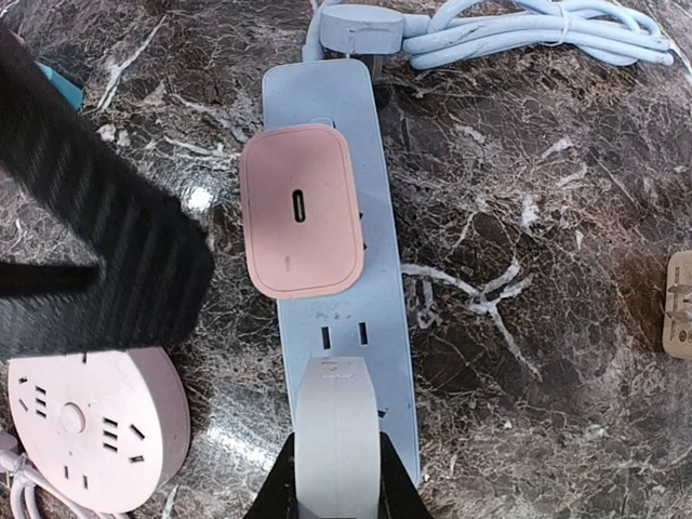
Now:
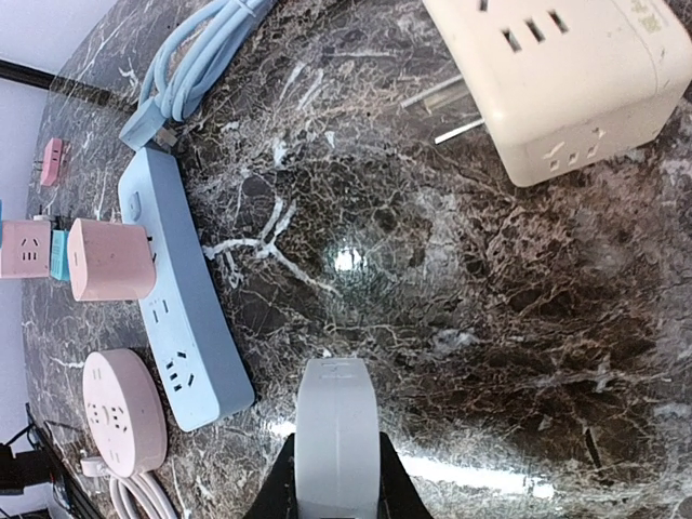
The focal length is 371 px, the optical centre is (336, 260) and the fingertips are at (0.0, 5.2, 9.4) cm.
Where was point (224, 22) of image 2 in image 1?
[545, 28]
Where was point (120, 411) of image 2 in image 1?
[134, 432]
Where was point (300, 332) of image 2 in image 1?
[490, 400]
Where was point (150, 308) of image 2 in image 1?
[317, 321]
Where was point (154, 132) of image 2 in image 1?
[386, 51]
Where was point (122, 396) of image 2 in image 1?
[156, 417]
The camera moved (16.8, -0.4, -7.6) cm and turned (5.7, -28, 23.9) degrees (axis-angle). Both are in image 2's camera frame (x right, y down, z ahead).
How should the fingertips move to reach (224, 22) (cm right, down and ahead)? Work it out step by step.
In image 1: (545, 28)
Lens distortion: too large to triangulate
Depth ≈ 17.2 cm
Right of the camera ≈ -6.3 cm
Down from the camera ≈ -13.4 cm
From the fingertips = (right, down, depth) − fingertips = (-6.3, -13.4, 17.2) − (0.0, 5.2, 9.4) = (-6.3, -18.6, 7.8) cm
Between the fingers? no
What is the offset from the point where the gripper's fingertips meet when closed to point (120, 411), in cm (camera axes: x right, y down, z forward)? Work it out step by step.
In image 1: (134, 432)
Lens distortion: too large to triangulate
Depth ≈ 21.1 cm
Right of the camera ≈ -14.8 cm
Down from the camera ≈ 10.4 cm
From the fingertips = (right, down, depth) − fingertips = (-14.8, 10.4, 21.1) − (0.0, 5.2, 9.4) = (-14.8, 5.2, 11.7) cm
Between the fingers? no
